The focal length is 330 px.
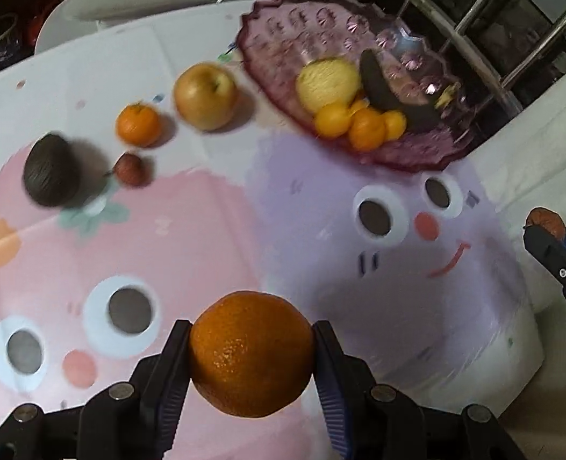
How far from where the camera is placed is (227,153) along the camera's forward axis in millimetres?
316

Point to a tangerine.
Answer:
(138,124)

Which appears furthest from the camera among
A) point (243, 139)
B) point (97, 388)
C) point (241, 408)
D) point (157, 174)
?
point (243, 139)

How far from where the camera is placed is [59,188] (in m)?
0.227

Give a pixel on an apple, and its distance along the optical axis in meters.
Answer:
(205, 96), 0.271 meters

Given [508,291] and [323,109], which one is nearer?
[323,109]

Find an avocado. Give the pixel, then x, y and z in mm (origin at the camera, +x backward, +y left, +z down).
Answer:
(51, 170), at (-219, 187, -52)

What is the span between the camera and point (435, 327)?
30.7 centimetres

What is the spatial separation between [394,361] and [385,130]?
0.221 meters

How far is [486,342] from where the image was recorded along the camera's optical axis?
0.317m

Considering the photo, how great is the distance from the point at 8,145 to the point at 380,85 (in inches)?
17.01

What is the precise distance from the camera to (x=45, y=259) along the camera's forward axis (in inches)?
9.54

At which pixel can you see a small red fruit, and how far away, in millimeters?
[131, 169], 264 millimeters

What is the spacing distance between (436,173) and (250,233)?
0.796 feet

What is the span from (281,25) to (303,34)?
36 millimetres

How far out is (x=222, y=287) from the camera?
27.3cm

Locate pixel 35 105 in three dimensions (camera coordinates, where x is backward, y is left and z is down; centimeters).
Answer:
(-28.6, 28.2, -15.2)

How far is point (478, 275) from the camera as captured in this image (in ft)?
1.121

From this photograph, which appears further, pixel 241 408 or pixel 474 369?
pixel 474 369

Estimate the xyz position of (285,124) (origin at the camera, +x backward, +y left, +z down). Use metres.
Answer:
(-0.343, -0.004, -0.112)

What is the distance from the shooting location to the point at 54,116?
0.288 meters
